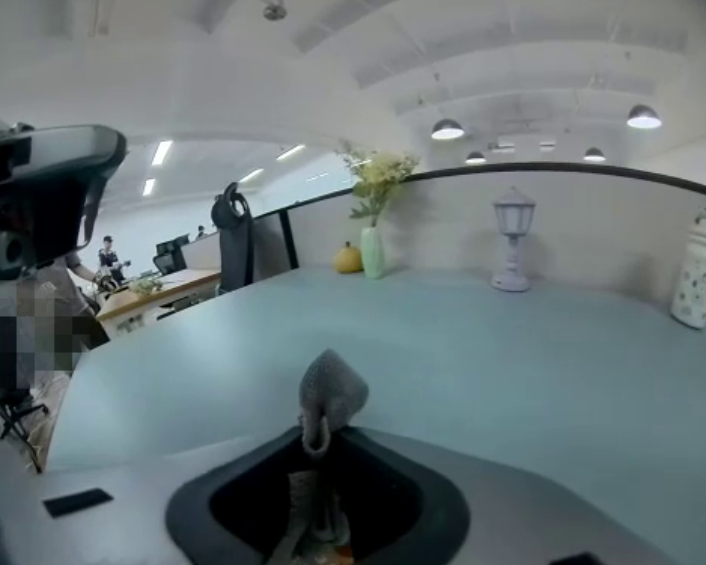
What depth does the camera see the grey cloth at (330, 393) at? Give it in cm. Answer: Approx. 9.4 centimetres.
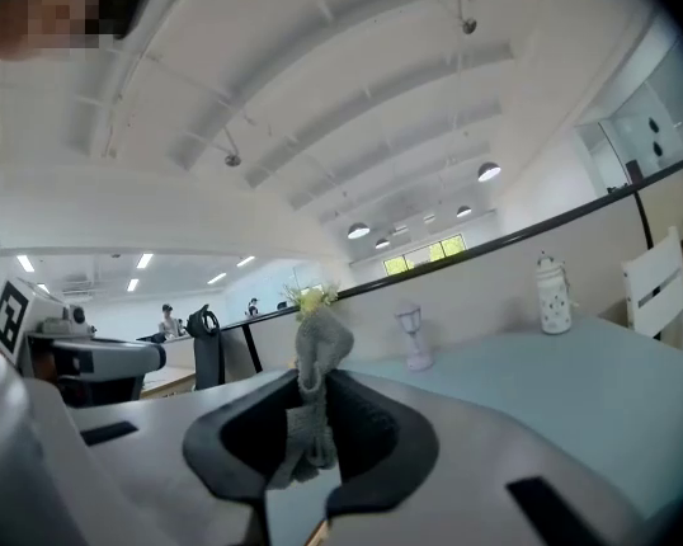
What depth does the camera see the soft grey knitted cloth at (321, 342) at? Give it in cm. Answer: Approx. 10.0 centimetres.
